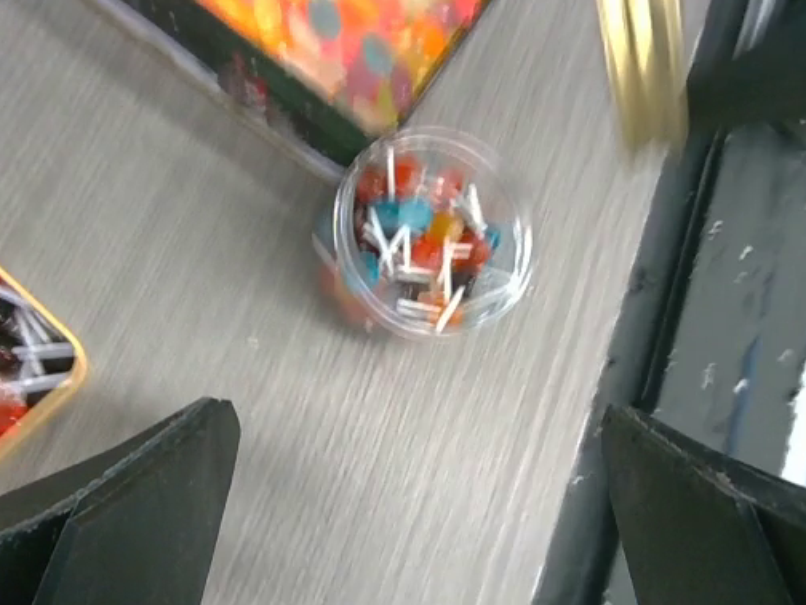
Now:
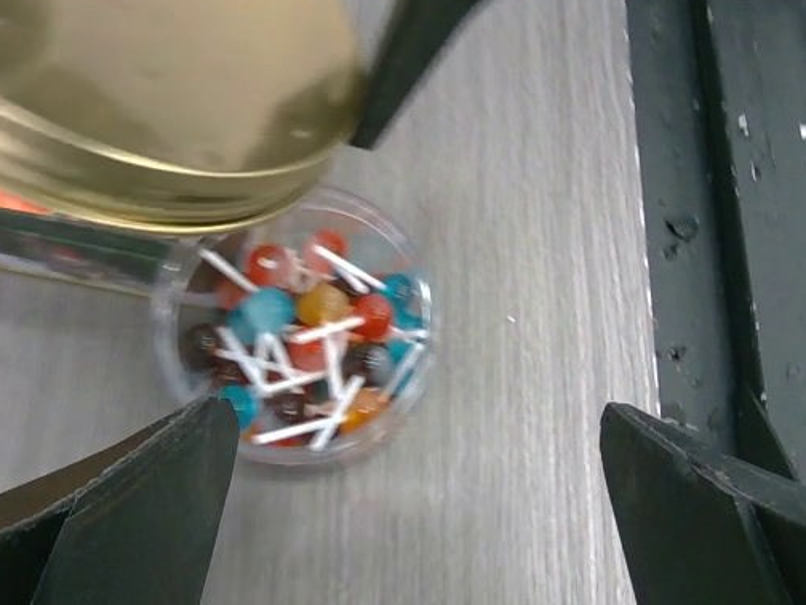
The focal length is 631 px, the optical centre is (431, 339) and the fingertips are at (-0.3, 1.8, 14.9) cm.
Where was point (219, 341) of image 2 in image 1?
[368, 217]
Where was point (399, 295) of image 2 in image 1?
[494, 240]
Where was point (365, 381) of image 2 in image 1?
[464, 293]
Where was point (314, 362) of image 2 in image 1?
[429, 263]
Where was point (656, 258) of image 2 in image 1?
[625, 291]
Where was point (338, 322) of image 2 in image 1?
[453, 242]
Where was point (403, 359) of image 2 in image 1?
[486, 291]
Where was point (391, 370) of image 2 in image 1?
[476, 294]
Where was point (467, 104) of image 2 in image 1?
[558, 116]
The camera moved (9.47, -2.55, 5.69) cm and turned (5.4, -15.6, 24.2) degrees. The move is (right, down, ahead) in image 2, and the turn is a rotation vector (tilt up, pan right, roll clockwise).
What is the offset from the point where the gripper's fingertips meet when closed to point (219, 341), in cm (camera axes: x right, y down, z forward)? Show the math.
In image 1: (368, 217)
Lens distortion: small
Without the rotation = (368, 217) rotated by (-5.4, 15.6, -24.2) degrees = (504, 277)
Disparity in x = 504 - 219 = 285 px
Pixels from centre = 504 - 431 = 73 px
Depth = (focal length * move right - pixels from centre * move ahead) / disparity = (631 * 9.47 - 73 * 5.69) / 285 = (5975.57 - 415.37) / 285 = 5560.2 / 285 = 19.5 cm
Right of the camera = (x - centre x) * depth / focal length = (219 - 431) * 19.5 / 631 = -6.6 cm
Down from the camera = (y - centre y) * depth / focal length = (341 - 339) * 19.5 / 631 = 0.1 cm
From the fingertips = (right, down, depth) - fingertips = (-6.6, 0.1, 19.5) - (-0.3, 1.8, 14.9) = (-6.3, -1.7, 4.6) cm
Is that point where the fingertips would close? no
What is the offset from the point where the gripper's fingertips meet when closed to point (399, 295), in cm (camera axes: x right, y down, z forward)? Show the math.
In image 1: (494, 240)
Lens distortion: small
Without the rotation = (494, 240) rotated by (-5.4, 15.6, -24.2) degrees = (633, 240)
Disparity in x = 633 - 399 = 234 px
Pixels from centre = 633 - 431 = 202 px
Depth = (focal length * move right - pixels from centre * move ahead) / disparity = (631 * 9.47 - 202 * 5.69) / 234 = (5975.57 - 1149.38) / 234 = 4826.19 / 234 = 20.6 cm
Right of the camera = (x - centre x) * depth / focal length = (399 - 431) * 20.6 / 631 = -1.0 cm
Down from the camera = (y - centre y) * depth / focal length = (295 - 339) * 20.6 / 631 = -1.4 cm
From the fingertips = (right, down, depth) - fingertips = (-1.0, -1.4, 20.6) - (-0.3, 1.8, 14.9) = (-0.7, -3.2, 5.7) cm
Is that point where the fingertips would close? no
